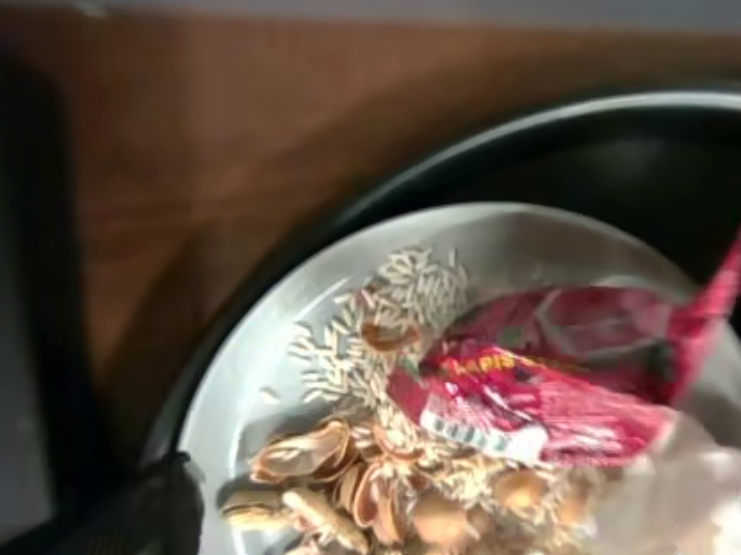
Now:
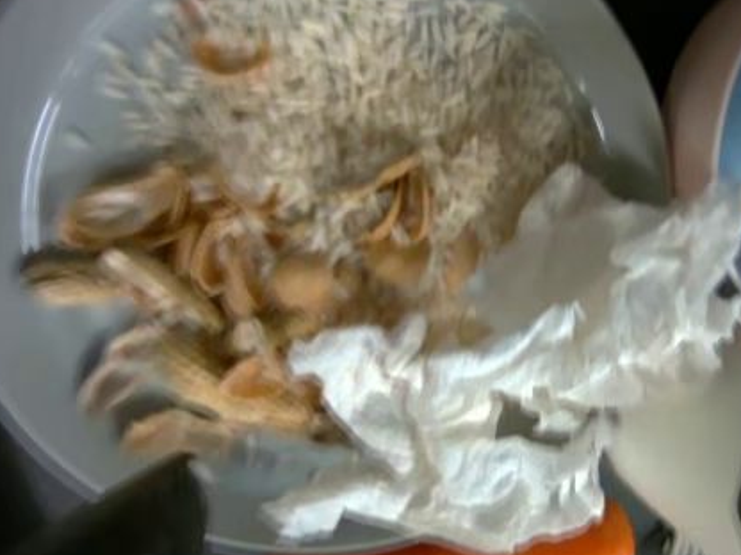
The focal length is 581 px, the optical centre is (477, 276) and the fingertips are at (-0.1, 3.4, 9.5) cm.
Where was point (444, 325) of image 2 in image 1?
[558, 552]
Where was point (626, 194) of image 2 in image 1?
[723, 439]
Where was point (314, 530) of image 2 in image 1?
out of view
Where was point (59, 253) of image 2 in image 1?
[248, 487]
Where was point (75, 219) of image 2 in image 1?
[263, 459]
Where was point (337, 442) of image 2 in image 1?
out of view
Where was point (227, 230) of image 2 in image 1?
[378, 472]
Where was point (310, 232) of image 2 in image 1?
[447, 478]
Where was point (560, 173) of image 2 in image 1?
[660, 419]
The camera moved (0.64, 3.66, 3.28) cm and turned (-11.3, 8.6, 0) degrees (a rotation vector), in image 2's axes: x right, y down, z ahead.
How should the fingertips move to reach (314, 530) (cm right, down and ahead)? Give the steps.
In image 1: out of view, so can't triangulate
Estimated depth ≈ 17.7 cm
Right of the camera = (x - centre x) · depth / focal length = (314 - 477) · 17.7 / 581 = -5.0 cm
Down from the camera = (y - centre y) · depth / focal length = (530 - 276) · 17.7 / 581 = 7.7 cm
From the fingertips = (right, down, depth) - fingertips = (-5.0, 7.7, 17.7) - (-0.1, 3.4, 9.5) = (-4.9, 4.3, 8.2) cm
Would closing now pinch that exact spot? no
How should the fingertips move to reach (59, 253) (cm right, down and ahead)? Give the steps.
In image 1: (248, 487)
Lens distortion: small
Without the rotation = (248, 487) rotated by (11.3, -8.6, 0) degrees = (155, 375)
Shift in y = 375 - 253 = 122 px
Pixels from centre = 375 - 276 = 99 px
Depth = (focal length · move down - pixels from centre · move ahead) / shift = (581 · 3.66 - 99 · 3.28) / 122 = (2126.46 - 324.72) / 122 = 1801.74 / 122 = 14.8 cm
Right of the camera ≈ -10.8 cm
Down from the camera ≈ -0.6 cm
From the fingertips = (right, down, depth) - fingertips = (-10.8, -0.6, 14.8) - (-0.1, 3.4, 9.5) = (-10.7, -4.0, 5.3) cm
Would closing now pinch that exact spot? no
